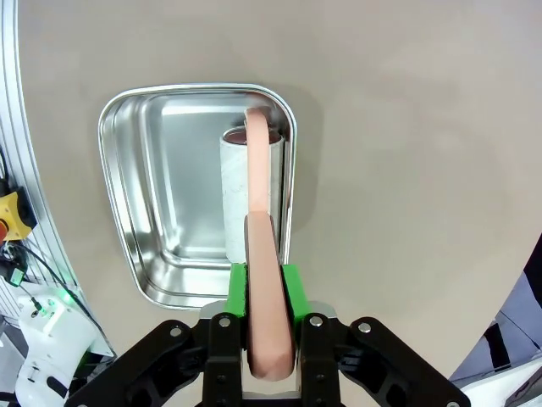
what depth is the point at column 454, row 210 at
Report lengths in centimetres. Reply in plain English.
The point at column 454, row 210 sits 27.4 centimetres from the camera.
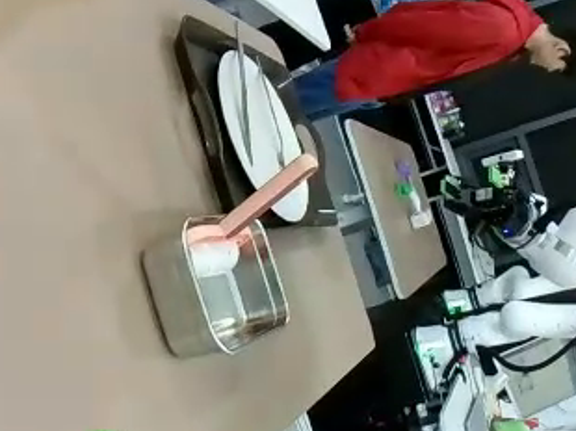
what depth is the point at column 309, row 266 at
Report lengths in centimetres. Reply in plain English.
The point at column 309, row 266 sits 99.5 centimetres from the camera.
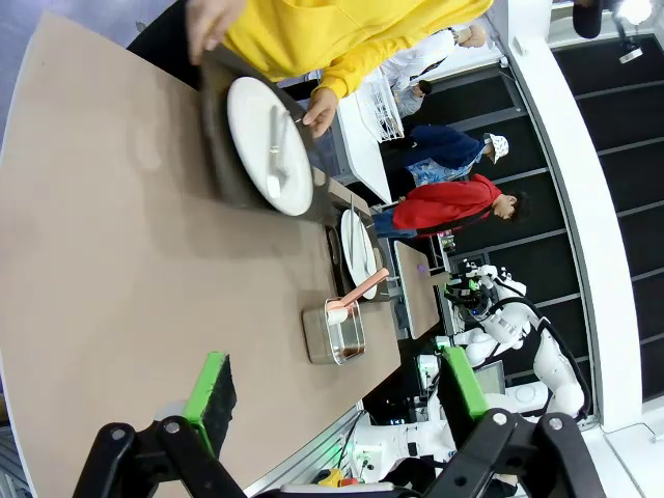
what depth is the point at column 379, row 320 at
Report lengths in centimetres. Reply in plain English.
The point at column 379, row 320 sits 113.0 centimetres from the camera.
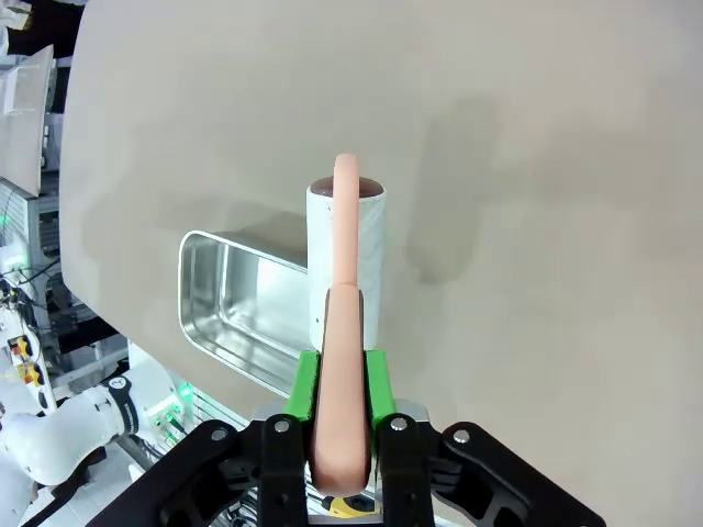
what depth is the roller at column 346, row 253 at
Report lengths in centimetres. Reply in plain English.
The roller at column 346, row 253 sits 17.4 centimetres from the camera.
